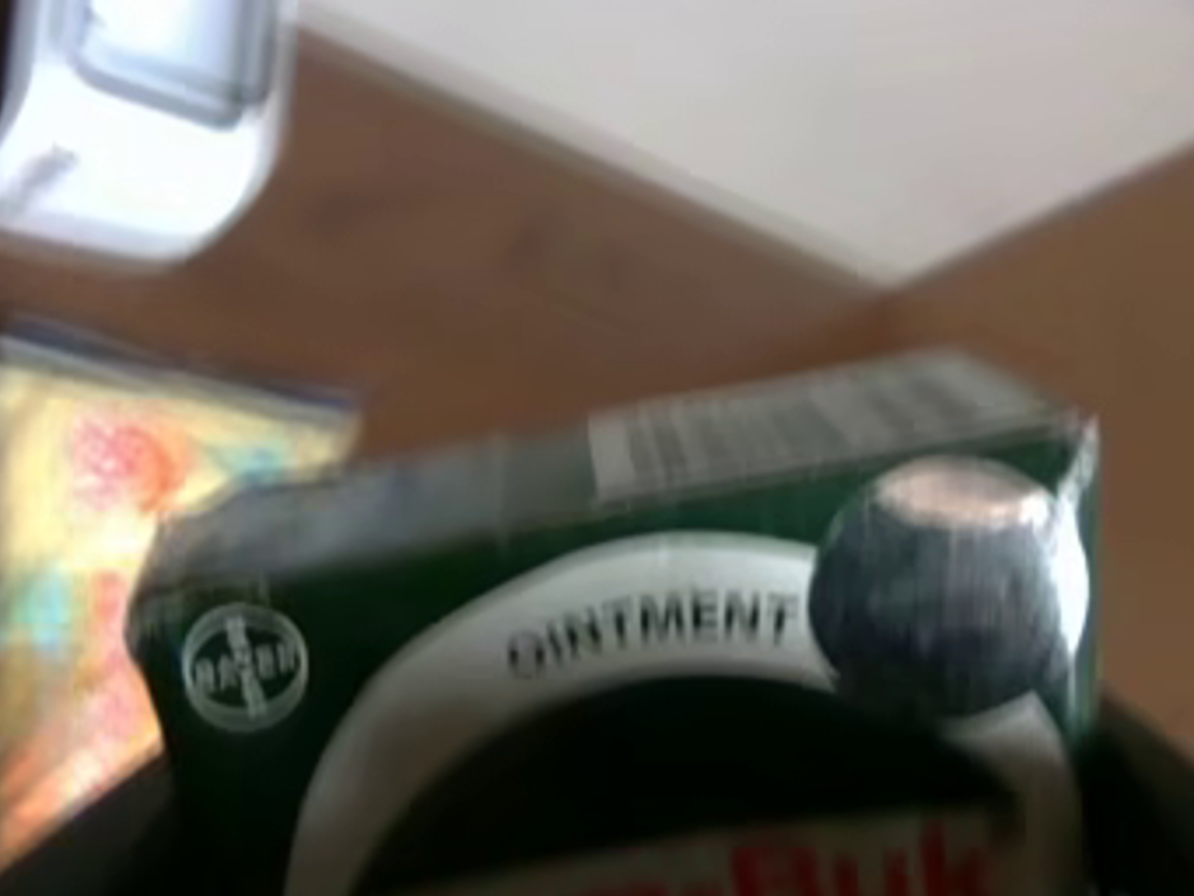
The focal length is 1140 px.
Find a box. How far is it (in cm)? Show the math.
Position in the image: (635, 673)
Endpoints: (153, 688), (1095, 668)
Size in pixels = sqrt((1095 - 153)**2 + (688 - 668)**2) = 942 px
Physical size ~ 5.7 cm
Distance from the camera = focal length * physical size / size in pixels = 1140 * 5.7 / 942 = 6.9 cm
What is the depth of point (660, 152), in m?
0.752
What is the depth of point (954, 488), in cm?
6.7
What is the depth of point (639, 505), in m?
0.066
